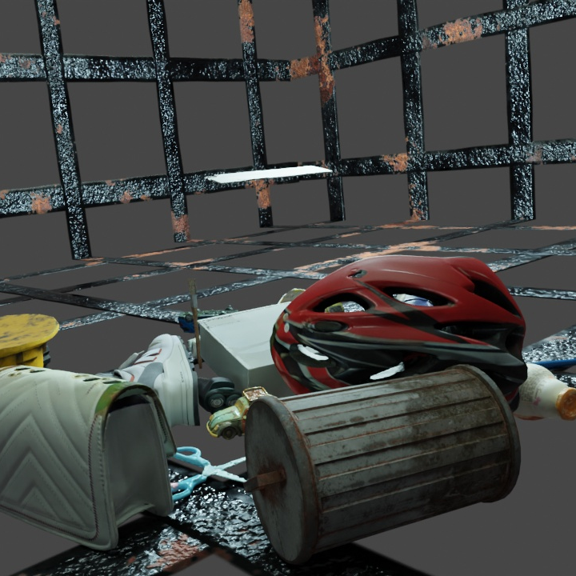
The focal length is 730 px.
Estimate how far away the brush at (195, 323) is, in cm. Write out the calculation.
Edges: (192, 280), (200, 368)
True size across the view: about 14.0 cm
Size in the image = sqrt((200 - 192)^2 + (368 - 280)^2) = 88 px
Distance from the camera = focal length * true size / size in the image = 730 * 14.0 / 88 = 116.1 cm
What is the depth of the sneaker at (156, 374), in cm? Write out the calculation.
Edges: (98, 374), (196, 374)
True size across the view: about 13.0 cm
Size in the image = 196 - 98 = 98 px
Distance from the camera = focal length * true size / size in the image = 730 * 13.0 / 98 = 96.8 cm
